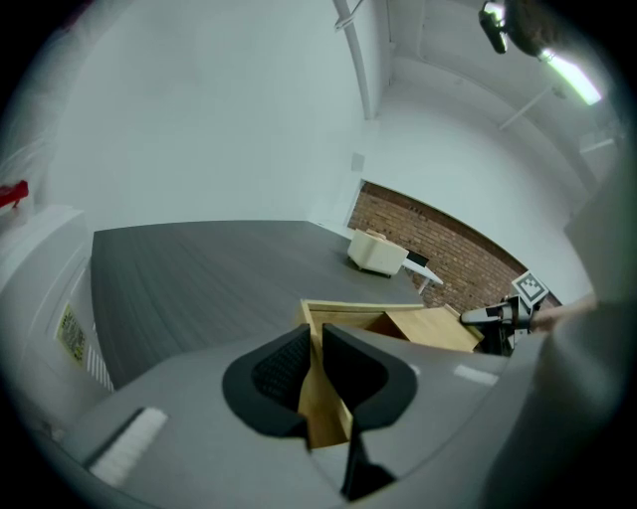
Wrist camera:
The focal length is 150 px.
The camera is separated from the spot at x=324, y=231 by 3.4 ft.
For the spot at x=259, y=265 versus the spot at x=452, y=235, the deeper object is the spot at x=452, y=235.
Measured from the camera, the spot at x=385, y=124 is 4.6 ft away.
Taking depth into account, the spot at x=409, y=204 and the spot at x=346, y=315 are 6.6 ft apart.
Taking depth into account, the spot at x=385, y=124 and the spot at x=324, y=231 are 5.6 ft apart.
